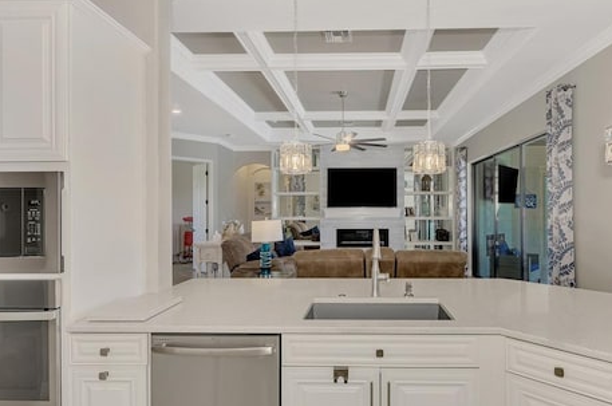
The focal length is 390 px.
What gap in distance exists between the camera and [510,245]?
17.4ft

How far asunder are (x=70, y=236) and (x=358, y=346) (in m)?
1.33

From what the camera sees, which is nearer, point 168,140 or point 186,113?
point 168,140

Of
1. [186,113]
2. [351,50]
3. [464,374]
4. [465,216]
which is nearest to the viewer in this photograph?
[464,374]

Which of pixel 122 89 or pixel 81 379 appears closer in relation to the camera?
pixel 81 379

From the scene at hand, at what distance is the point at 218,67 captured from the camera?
4311mm

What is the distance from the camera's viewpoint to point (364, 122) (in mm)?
7097

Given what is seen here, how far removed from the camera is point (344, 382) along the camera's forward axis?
170cm

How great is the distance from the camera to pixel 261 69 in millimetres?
4253

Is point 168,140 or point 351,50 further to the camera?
point 351,50

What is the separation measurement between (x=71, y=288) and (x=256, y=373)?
0.88 m

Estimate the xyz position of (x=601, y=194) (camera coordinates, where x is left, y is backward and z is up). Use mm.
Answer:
(-2420, -2940, 67)

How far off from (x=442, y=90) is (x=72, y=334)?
4964 mm

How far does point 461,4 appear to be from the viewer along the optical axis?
2567 millimetres

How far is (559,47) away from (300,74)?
275 centimetres

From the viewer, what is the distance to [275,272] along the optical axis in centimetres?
561

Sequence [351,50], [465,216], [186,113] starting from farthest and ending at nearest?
[465,216] → [186,113] → [351,50]

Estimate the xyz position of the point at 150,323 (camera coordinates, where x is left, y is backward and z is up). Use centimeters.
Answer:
(68, -184, -54)

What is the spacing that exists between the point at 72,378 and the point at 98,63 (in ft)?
4.75

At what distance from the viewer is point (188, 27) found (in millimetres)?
3084

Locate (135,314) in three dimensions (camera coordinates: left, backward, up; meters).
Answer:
(0.77, -1.92, -0.51)

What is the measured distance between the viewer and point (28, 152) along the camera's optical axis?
182 cm

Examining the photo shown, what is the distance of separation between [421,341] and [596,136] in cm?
261
